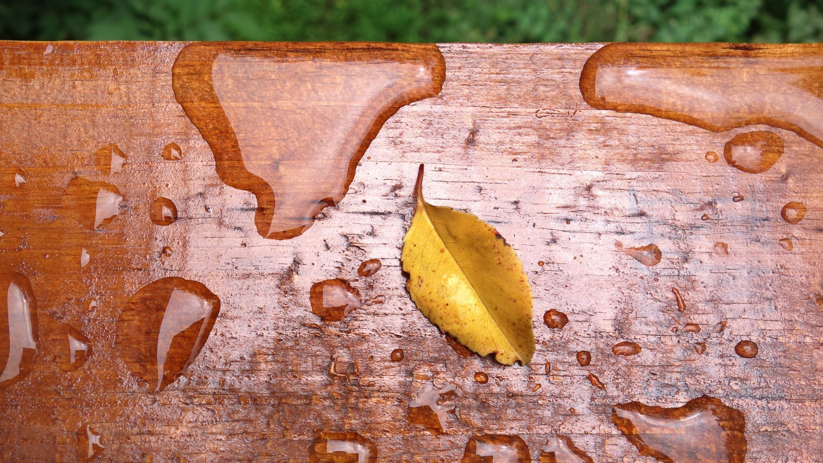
[request] Camera distance of the water droplet located at (300, 117) (m)?
[reply] 0.108
[request] What's the camera depth reading for point (544, 366) (m)?
[reply] 0.105
[request] How far apart are the yellow leaf located at (468, 282) and the water droplet located at (300, 117) in real space, point to point (m)?
[reply] 0.045
[request] how far is the small water bead located at (165, 329) from point (544, 366) in real life
(Unit: m)
[reply] 0.071
[request] How far is the small water bead located at (165, 329) from where the picture was taken (m)?
[reply] 0.107
[request] Estimate depth: the yellow leaf. (Unit: m)
[reply] 0.105
